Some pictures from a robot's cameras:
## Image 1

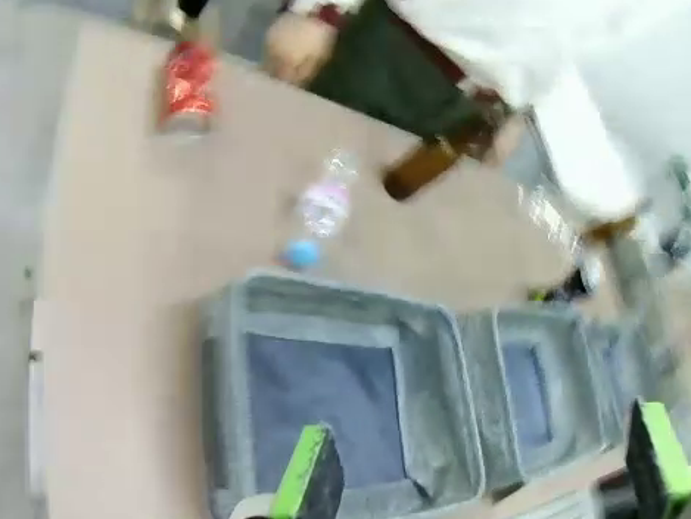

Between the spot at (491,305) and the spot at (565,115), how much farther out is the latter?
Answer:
Around 81.4 cm
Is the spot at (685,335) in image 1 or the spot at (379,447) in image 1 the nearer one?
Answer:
The spot at (379,447) in image 1
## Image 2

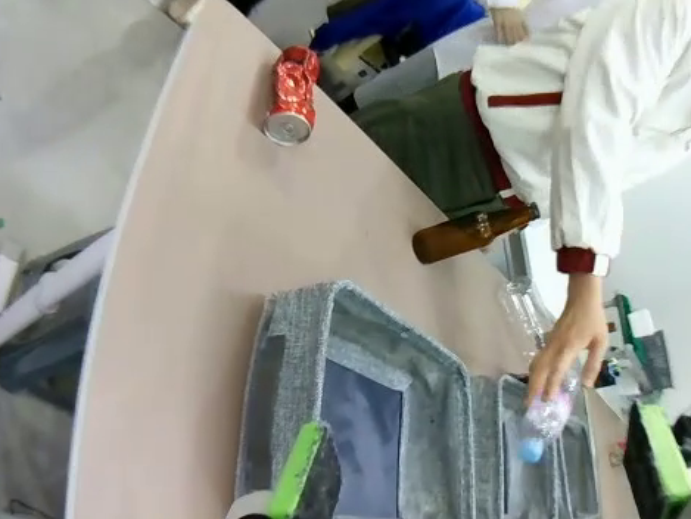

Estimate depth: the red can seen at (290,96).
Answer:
Around 57.2 cm
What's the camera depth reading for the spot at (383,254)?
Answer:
Around 73.3 cm
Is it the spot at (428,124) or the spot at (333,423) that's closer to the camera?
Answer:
The spot at (333,423)
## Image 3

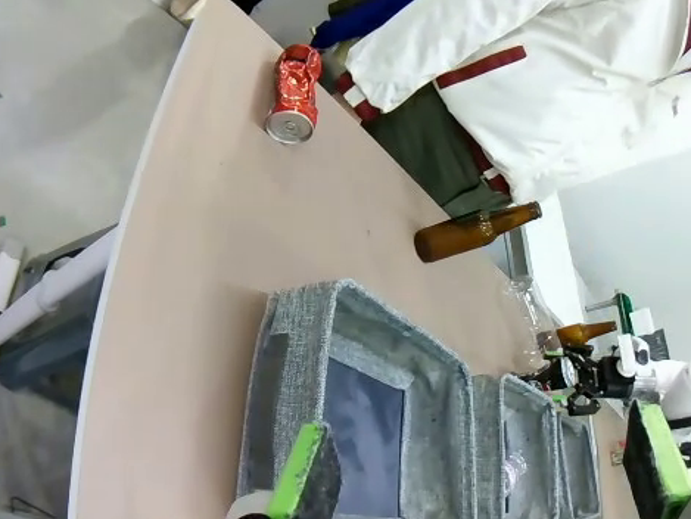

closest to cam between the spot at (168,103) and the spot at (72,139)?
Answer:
The spot at (168,103)
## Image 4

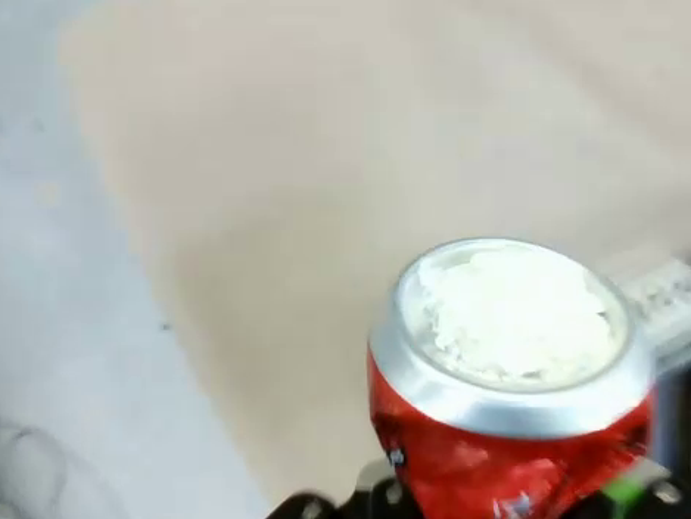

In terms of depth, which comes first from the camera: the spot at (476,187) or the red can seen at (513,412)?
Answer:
The red can seen at (513,412)
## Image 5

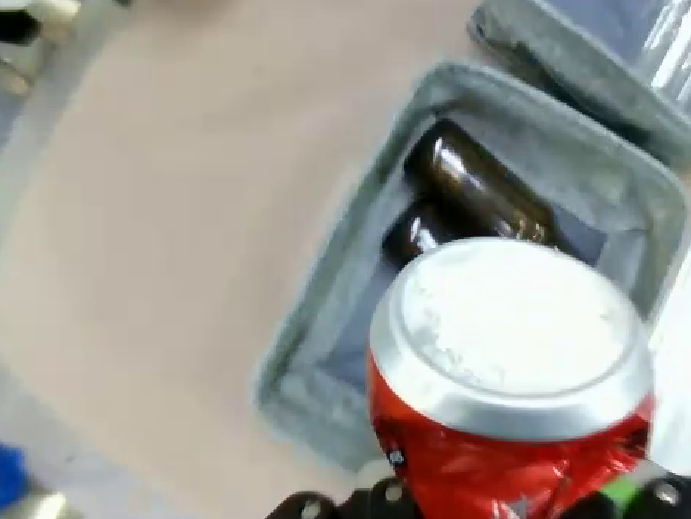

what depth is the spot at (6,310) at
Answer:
Around 47.0 cm
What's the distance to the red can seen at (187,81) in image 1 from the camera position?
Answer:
Around 54.6 cm
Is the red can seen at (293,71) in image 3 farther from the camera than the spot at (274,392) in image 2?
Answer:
Yes
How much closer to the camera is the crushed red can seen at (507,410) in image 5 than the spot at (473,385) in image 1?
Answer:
52.2 cm
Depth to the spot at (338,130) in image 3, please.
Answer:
Around 71.4 cm
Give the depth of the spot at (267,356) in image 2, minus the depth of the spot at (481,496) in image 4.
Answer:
35.9 cm
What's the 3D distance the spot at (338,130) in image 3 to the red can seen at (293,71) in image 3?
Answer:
Around 14.3 cm
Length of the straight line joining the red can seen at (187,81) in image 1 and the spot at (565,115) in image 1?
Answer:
Around 147.3 cm
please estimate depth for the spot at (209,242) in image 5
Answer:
Around 44.8 cm
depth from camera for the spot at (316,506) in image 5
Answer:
Around 9.9 cm
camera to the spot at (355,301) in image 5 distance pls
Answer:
Around 40.9 cm
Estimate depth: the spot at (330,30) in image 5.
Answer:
Around 45.7 cm
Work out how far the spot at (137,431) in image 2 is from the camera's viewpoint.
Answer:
Around 35.7 cm
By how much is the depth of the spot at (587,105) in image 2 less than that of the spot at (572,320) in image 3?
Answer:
102.0 cm
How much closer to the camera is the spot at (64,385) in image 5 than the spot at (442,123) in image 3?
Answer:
44.7 cm
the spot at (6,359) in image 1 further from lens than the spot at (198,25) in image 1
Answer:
No
